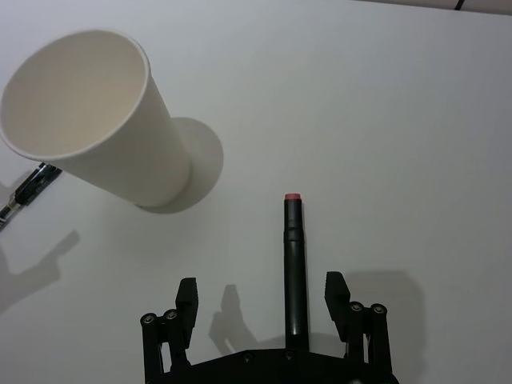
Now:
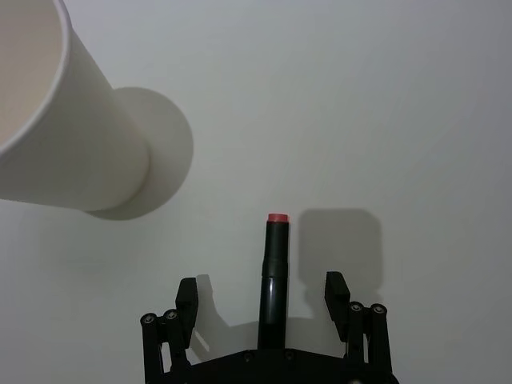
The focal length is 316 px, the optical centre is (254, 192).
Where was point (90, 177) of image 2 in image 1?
[152, 169]
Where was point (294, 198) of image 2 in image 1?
[304, 189]
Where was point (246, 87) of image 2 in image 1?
[261, 110]
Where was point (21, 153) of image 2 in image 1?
[119, 137]
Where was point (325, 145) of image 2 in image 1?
[327, 147]
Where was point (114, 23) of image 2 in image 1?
[160, 75]
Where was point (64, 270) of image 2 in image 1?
[125, 256]
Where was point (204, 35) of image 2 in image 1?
[227, 77]
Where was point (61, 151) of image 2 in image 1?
[138, 141]
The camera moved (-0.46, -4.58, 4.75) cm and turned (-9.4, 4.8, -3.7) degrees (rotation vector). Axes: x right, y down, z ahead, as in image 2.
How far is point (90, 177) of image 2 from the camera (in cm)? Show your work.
In image 1: (152, 169)
Lens distortion: small
Without the rotation = (152, 169) rotated by (9.4, -4.8, 3.7) degrees = (122, 106)
Shift in y = 106 - 177 = -71 px
Pixels from centre = 106 - 192 = -86 px
Depth = (focal length * move down - pixels from centre * move ahead) / shift = (316 * (-4.58) - (-86) * 4.75) / (-71) = (-1447.28 - (-408.5)) / (-71) = -1038.78 / (-71) = 14.6 cm
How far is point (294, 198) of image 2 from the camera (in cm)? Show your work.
In image 1: (304, 189)
Lens distortion: small
Without the rotation = (304, 189) rotated by (9.4, -4.8, 3.7) degrees = (279, 139)
Shift in y = 139 - 198 = -59 px
Pixels from centre = 139 - 192 = -53 px
Depth = (focal length * move down - pixels from centre * move ahead) / shift = (316 * (-4.58) - (-53) * 4.75) / (-59) = (-1447.28 - (-251.75)) / (-59) = -1195.53 / (-59) = 20.3 cm
